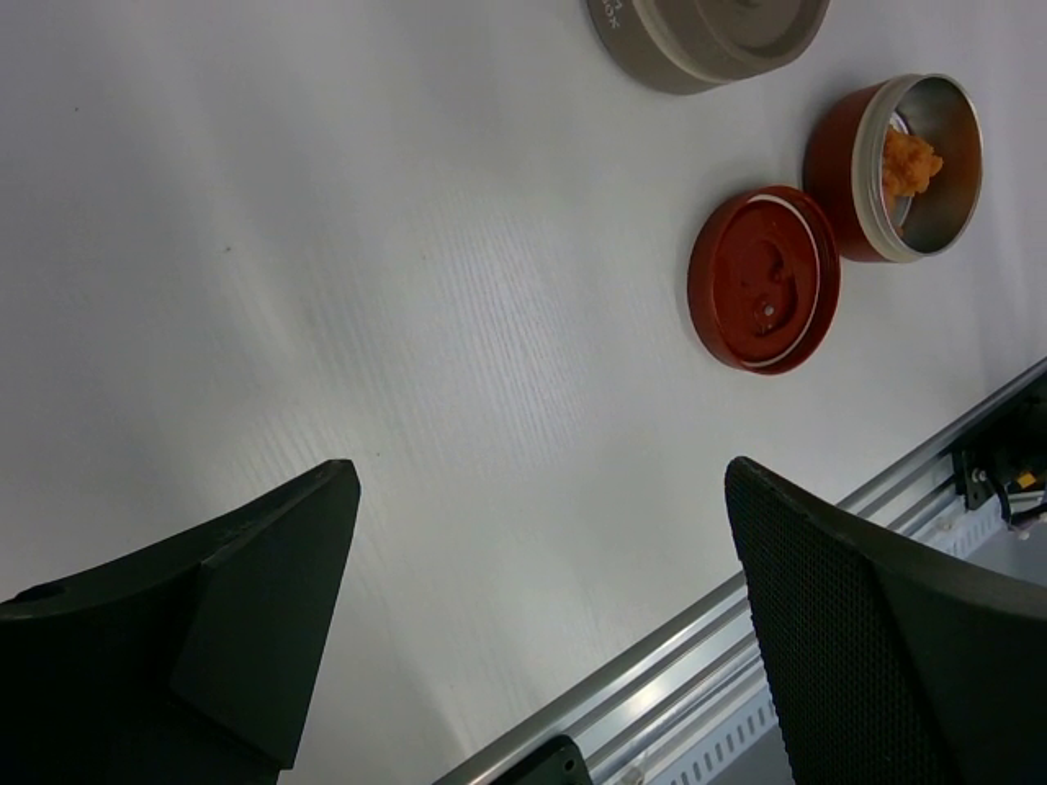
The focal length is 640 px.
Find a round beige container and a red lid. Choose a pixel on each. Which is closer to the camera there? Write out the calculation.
Round beige container: at (681, 48), depth ~ 31.6 cm
Red lid: at (764, 260), depth ~ 40.7 cm
Compare the depths: 31.6 < 40.7
Closer: round beige container
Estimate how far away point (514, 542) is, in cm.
35.6
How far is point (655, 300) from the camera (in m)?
0.378
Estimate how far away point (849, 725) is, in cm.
8.9
